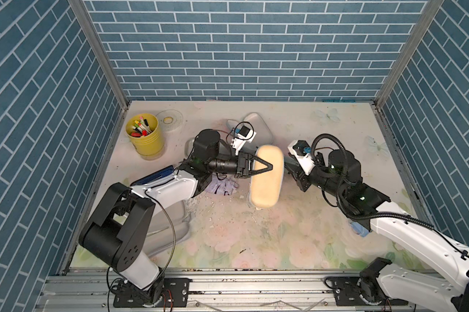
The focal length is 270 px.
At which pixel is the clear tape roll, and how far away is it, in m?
(169, 120), 1.168 m
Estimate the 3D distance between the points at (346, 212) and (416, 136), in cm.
63.4
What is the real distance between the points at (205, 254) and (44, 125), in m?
0.604
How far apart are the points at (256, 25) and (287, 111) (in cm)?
41.2
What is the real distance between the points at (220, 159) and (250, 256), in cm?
33.1
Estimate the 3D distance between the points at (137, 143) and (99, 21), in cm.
46.5
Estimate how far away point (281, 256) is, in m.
0.820
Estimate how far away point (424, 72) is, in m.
0.980
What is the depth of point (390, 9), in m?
0.939
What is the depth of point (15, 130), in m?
0.667
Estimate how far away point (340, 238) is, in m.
0.858
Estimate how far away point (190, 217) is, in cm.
88.1
